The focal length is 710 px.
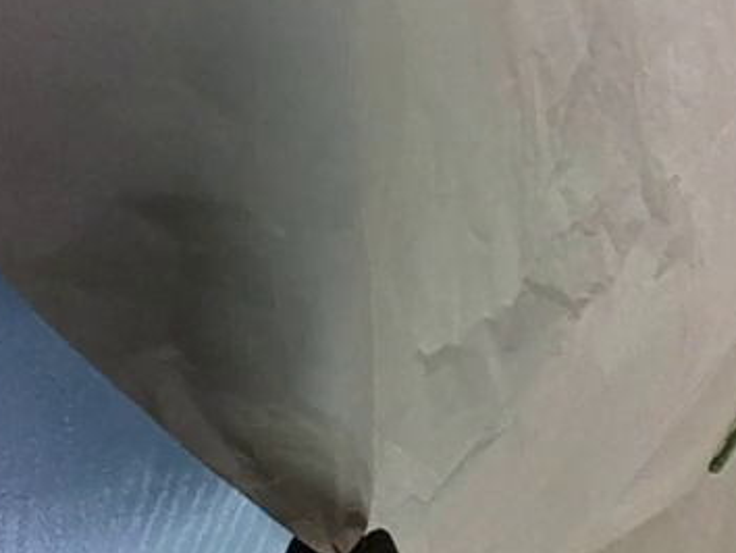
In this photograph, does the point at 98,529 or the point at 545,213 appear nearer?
the point at 98,529

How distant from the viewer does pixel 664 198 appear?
0.520 ft

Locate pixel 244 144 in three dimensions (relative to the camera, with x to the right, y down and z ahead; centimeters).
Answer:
(-1.5, -1.6, 8.4)

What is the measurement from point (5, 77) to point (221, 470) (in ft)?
0.219

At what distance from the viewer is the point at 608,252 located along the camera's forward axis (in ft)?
0.491

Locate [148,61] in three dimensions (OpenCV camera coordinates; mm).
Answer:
(-24, -23, 72)

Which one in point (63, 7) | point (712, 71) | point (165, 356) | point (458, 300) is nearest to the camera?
point (63, 7)

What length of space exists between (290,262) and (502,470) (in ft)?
0.303

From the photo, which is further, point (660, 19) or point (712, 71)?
point (712, 71)

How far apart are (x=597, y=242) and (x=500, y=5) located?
0.208 feet

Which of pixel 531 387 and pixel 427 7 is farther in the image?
pixel 531 387

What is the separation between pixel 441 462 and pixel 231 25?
0.100m

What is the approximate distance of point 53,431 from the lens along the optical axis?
0.084 metres

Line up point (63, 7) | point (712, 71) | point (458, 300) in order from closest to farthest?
1. point (63, 7)
2. point (458, 300)
3. point (712, 71)

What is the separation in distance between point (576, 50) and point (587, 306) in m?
0.062

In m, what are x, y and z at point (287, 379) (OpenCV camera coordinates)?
(-0.012, 0.015, 0.104)

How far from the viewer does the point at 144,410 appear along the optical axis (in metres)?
0.092

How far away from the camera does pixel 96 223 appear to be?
7.6cm

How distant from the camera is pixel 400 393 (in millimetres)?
124

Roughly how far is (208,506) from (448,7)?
84 mm

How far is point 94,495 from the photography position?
0.093 meters

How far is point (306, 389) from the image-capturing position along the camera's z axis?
0.108 m

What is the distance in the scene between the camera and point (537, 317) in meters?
0.142
